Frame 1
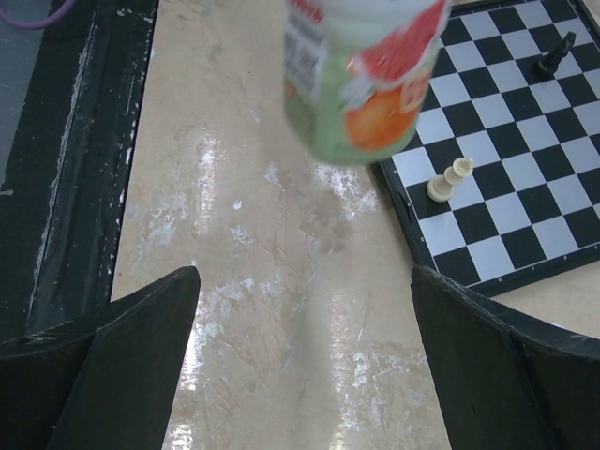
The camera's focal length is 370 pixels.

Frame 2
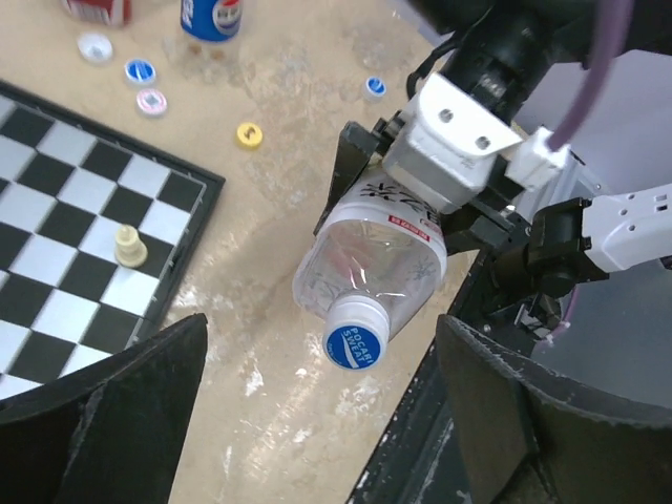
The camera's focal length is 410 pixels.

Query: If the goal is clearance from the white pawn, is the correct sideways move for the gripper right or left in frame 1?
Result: left
